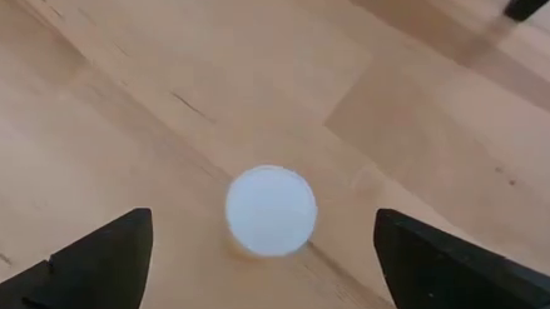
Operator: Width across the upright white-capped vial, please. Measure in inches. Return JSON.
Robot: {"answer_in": 1.0}
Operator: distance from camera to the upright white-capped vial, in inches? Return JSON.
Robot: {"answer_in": 4.4}
